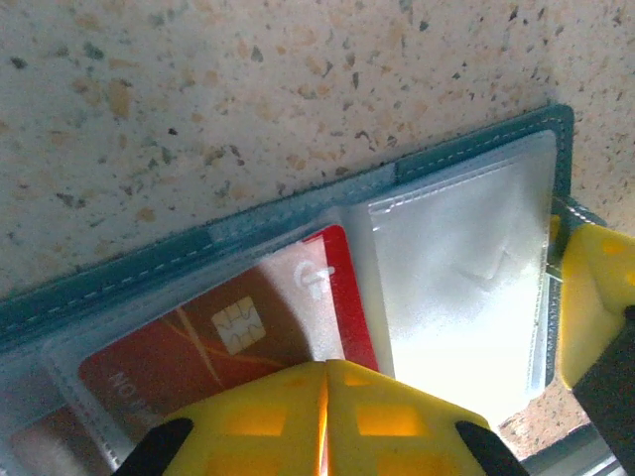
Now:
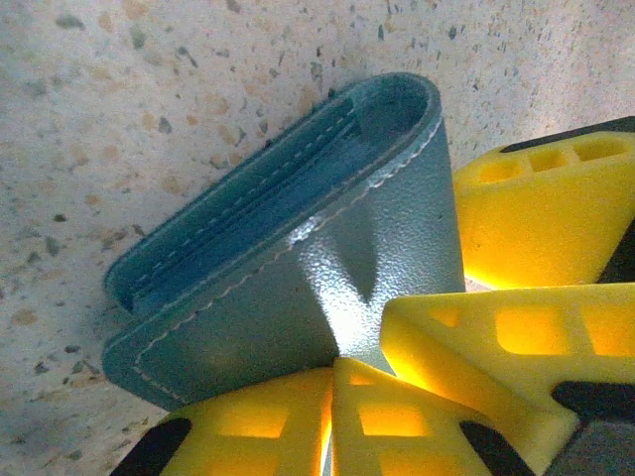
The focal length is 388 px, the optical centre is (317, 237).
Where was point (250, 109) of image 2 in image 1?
[336, 41]
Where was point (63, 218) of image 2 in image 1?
[174, 132]
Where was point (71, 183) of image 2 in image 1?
[181, 102]
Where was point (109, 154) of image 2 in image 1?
[211, 78]
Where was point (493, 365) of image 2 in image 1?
moved
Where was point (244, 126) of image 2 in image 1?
[331, 58]
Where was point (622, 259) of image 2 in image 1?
out of view
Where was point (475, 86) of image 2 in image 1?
[618, 19]
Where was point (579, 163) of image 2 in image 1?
out of view
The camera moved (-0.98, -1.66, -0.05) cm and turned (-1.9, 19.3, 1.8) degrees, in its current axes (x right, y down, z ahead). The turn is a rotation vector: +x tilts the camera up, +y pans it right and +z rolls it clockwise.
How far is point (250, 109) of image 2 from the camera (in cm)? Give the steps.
Match in image 1: (336, 41)
Lens distortion: small
With the camera's turn undone = (336, 41) rotated by (1.9, -19.3, -1.8) degrees = (194, 17)
Parallax in y = 17 - 109 = -92 px
Pixels from centre = 17 - 237 = -220 px
Depth = (focal length * move down - pixels from centre * move ahead) / parallax = (388 * (-1.66) - (-220) * (-0.05)) / (-92) = (-644.08 - 11) / (-92) = -655.08 / (-92) = 7.1 cm
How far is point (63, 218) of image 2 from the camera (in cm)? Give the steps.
Match in image 1: (174, 132)
Lens distortion: small
With the camera's turn undone = (174, 132) rotated by (1.9, -19.3, -1.8) degrees = (-11, 101)
Parallax in y = 101 - 218 = -117 px
Pixels from centre = 101 - 237 = -136 px
Depth = (focal length * move down - pixels from centre * move ahead) / parallax = (388 * (-1.66) - (-136) * (-0.05)) / (-117) = (-644.08 - 6.8) / (-117) = -650.88 / (-117) = 5.6 cm
